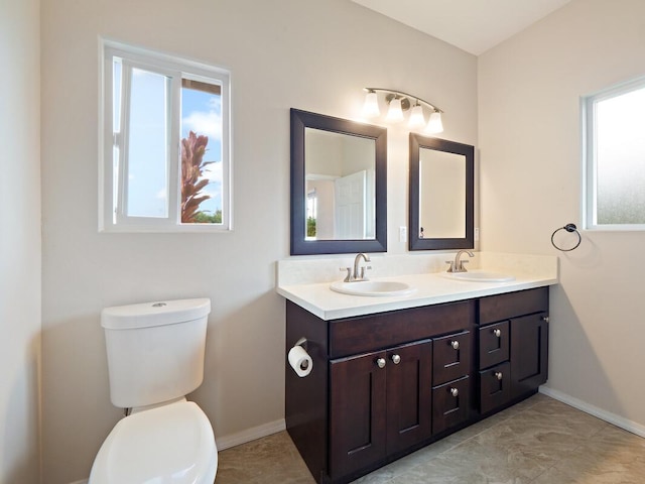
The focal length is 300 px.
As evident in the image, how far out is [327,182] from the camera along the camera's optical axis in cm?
182

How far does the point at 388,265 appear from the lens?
203 cm

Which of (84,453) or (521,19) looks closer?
(84,453)

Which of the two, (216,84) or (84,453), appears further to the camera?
(216,84)

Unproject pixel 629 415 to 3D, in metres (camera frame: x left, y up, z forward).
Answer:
(-1.75, -0.99, 1.70)

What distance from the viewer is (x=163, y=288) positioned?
55.8 inches

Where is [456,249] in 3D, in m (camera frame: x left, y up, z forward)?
(-1.06, -0.06, 2.37)

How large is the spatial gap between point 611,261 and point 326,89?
1.97m

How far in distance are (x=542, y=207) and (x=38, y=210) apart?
2.81 metres

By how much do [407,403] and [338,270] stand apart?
0.78m

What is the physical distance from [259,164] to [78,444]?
1.51 m

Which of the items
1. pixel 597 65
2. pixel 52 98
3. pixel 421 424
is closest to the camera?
pixel 52 98

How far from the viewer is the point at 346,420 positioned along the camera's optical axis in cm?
125

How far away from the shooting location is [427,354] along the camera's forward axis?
1462 mm

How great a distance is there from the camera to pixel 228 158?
1594 millimetres

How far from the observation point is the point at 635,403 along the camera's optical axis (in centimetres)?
168

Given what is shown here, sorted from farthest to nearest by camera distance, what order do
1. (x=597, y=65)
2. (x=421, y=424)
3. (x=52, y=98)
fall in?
(x=597, y=65)
(x=421, y=424)
(x=52, y=98)

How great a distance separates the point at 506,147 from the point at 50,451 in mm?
3172

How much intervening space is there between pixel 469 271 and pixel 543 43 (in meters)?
1.66

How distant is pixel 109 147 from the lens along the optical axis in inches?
53.3

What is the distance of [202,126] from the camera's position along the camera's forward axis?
160 centimetres

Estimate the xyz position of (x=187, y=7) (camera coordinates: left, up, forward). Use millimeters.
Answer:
(657, 1144, 1460)

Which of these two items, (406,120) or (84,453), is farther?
(406,120)
